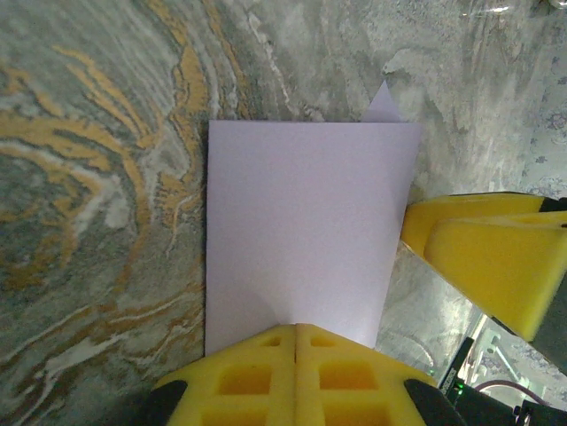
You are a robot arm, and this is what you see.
What's the camera's distance to point column 324, row 262?
A. 3.9in
B. 6.2in
Answer: A
What's the distance to point column 539, row 343 from the camera position?
A. 3.9in
B. 2.1in
C. 7.4in
D. 1.1in
Answer: A
Depth reading at point column 263, row 145?
A. 9.4in
B. 2.7in
C. 5.0in
Answer: B
Looking at this photo, what's the depth of point column 531, row 304?
A. 3.9in
B. 7.4in
C. 2.0in
D. 1.0in
Answer: A
